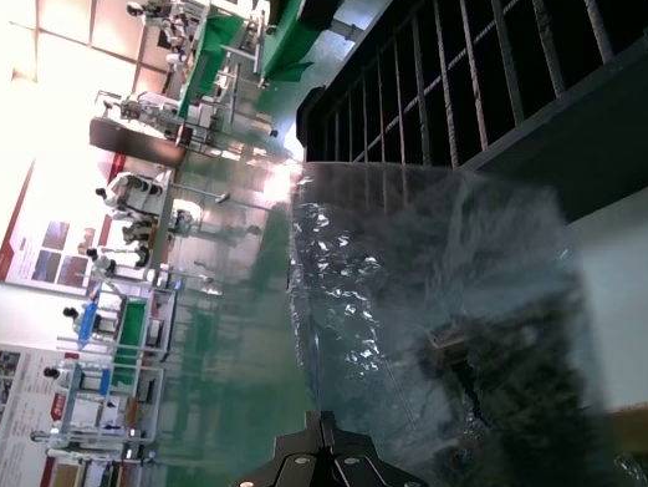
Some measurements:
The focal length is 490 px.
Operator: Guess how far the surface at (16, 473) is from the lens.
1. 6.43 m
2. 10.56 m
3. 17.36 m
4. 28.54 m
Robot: 1.
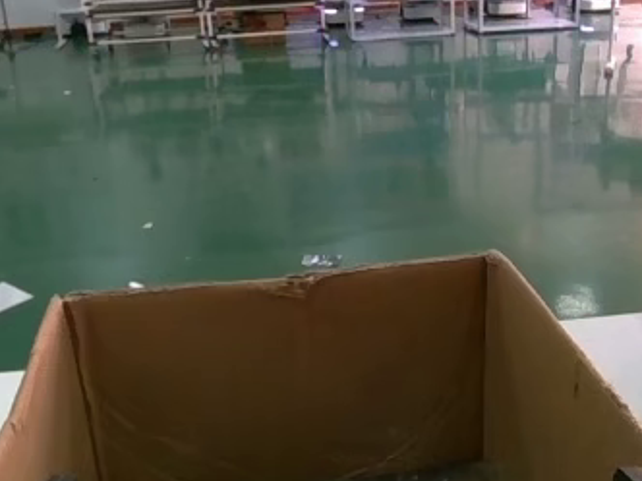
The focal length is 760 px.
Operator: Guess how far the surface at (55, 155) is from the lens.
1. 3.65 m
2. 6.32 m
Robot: 1.
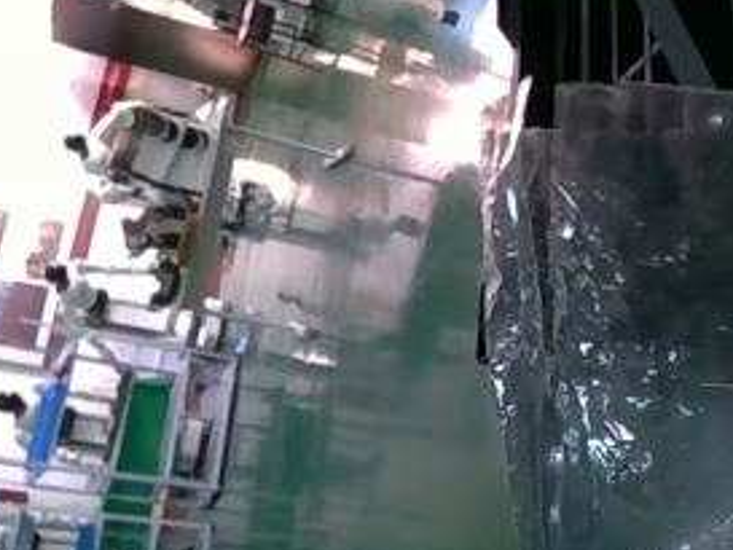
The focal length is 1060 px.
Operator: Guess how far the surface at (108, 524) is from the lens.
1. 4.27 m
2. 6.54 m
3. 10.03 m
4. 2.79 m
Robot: 2.
